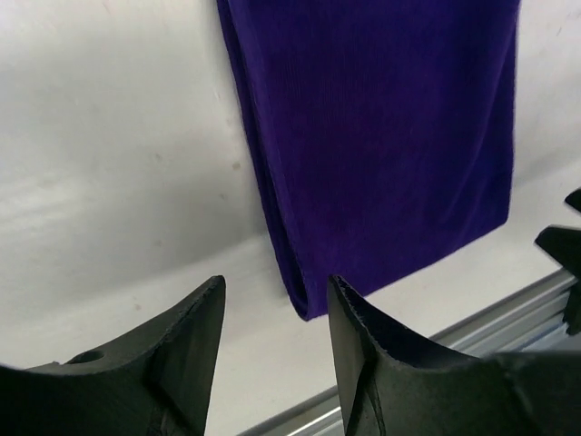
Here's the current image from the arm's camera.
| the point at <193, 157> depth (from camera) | 15.1 cm |
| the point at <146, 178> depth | 14.7 cm |
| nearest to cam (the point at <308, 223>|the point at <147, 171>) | the point at <147, 171> |
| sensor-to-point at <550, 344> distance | 37.3 cm |
